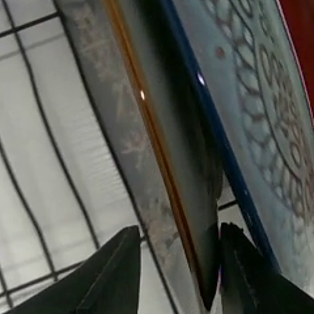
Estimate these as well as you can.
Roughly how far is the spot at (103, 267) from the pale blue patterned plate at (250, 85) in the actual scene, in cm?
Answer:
Around 5.0 centimetres, point to point.
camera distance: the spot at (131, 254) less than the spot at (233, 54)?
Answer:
no
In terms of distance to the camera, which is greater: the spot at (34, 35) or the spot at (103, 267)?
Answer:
Looks like the spot at (34, 35).
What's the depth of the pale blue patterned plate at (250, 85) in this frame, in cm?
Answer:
Approximately 11.3 centimetres.
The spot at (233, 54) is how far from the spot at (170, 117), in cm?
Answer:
Around 1.9 centimetres.
